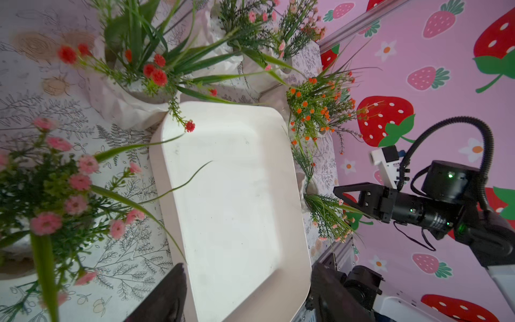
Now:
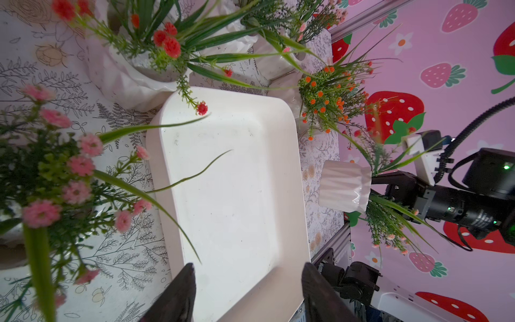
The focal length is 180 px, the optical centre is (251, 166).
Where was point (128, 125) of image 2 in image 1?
[125, 143]
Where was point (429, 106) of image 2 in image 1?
[418, 107]
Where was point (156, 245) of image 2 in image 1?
[154, 256]
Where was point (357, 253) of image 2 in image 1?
[361, 258]
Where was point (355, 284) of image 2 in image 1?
[357, 287]
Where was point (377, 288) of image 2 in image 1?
[380, 292]
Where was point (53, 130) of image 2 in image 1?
[56, 153]
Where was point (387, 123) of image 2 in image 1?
[379, 126]
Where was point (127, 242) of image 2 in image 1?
[126, 253]
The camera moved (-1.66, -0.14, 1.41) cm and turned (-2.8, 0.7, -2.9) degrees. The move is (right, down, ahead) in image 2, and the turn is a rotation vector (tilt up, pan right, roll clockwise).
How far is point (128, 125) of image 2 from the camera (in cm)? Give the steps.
In image 1: (125, 143)
Lens distortion: small
Corrected for the turn = (125, 143) rotated by (2.8, -0.7, 2.9) degrees = (122, 127)
Shift in x = 122 - 128 = -6 px, too small to triangulate
Estimated depth ~ 21.7 cm
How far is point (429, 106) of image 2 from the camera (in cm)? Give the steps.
In image 1: (418, 107)
Lens distortion: small
Corrected for the turn = (418, 107) rotated by (2.8, -0.7, 2.9) degrees = (420, 106)
Shift in x = 420 - 429 = -9 px, too small to triangulate
Estimated depth ~ 55.8 cm
